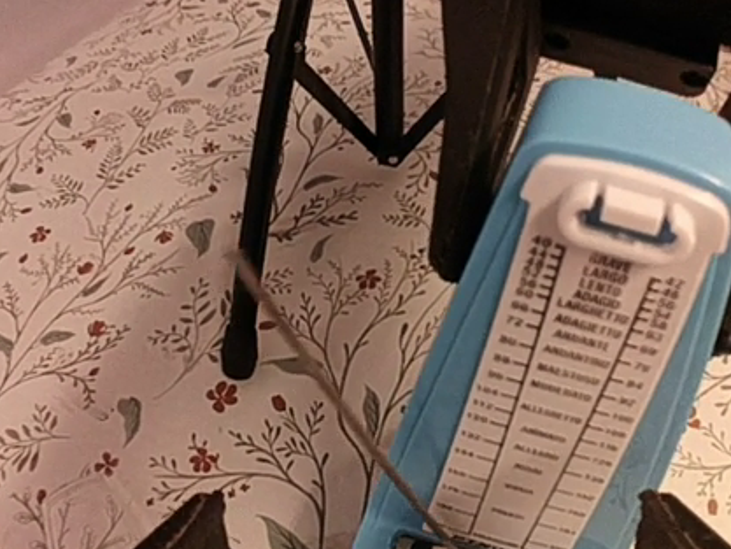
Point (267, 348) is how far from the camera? 30.8 cm
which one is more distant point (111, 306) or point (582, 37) point (111, 306)
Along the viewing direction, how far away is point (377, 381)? 29.1 cm
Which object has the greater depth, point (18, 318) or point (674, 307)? point (18, 318)
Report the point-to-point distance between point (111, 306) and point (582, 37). 29.4 cm
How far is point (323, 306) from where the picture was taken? 32.6 cm
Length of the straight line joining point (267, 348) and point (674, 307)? 24.3 cm
